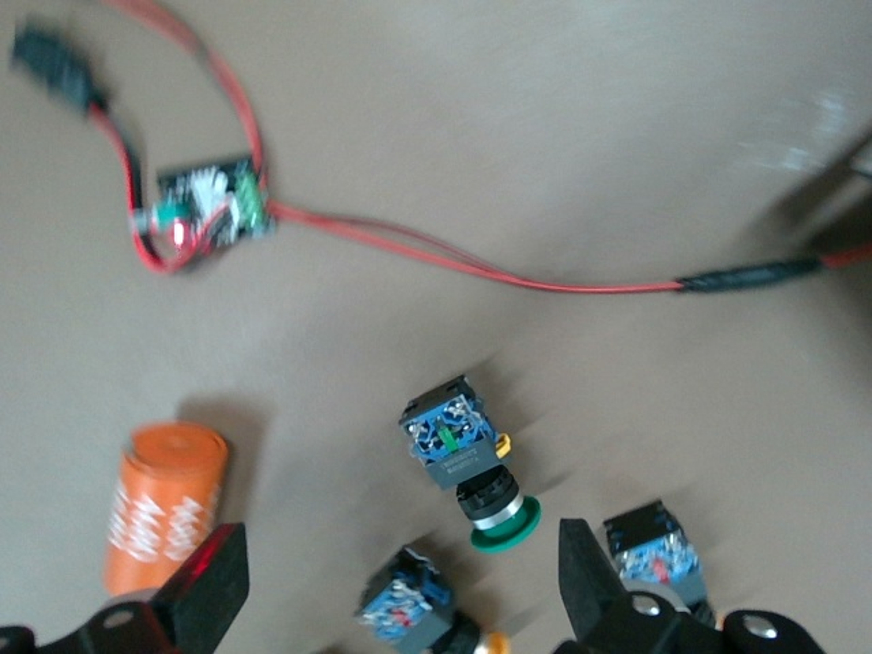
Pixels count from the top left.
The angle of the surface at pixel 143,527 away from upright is 87°.
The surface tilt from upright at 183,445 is 6°.
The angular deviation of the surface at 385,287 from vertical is 90°.
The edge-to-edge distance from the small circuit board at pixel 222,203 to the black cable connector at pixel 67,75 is 3.5 centimeters.
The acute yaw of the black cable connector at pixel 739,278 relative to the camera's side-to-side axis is 9°.
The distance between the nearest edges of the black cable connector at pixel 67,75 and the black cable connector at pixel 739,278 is 26.7 centimeters.
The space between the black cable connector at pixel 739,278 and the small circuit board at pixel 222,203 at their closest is 18.6 centimeters.
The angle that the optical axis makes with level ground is 75°.
